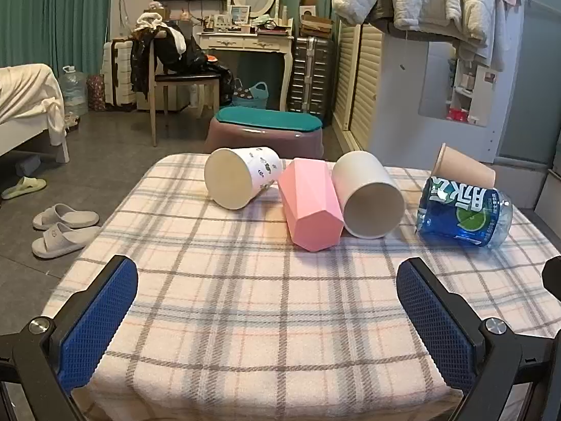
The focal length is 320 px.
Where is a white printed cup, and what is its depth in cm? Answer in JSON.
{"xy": [241, 176], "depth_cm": 34.5}
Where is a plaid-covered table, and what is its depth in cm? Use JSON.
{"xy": [257, 310], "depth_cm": 23.0}
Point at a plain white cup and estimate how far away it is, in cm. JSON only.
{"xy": [367, 195], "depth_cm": 30.7}
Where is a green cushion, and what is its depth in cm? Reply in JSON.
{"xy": [265, 121], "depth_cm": 87.6}
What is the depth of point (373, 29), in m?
1.577
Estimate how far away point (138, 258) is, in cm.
27.1
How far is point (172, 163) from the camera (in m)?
0.470
